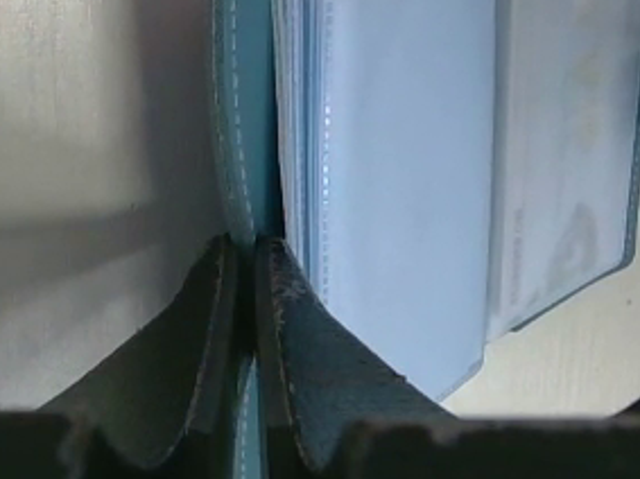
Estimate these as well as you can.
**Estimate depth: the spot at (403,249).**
17.3 cm

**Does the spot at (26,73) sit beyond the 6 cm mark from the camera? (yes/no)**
Yes

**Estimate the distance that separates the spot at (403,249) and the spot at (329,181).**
2.8 cm

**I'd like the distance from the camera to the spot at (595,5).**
20.4 cm

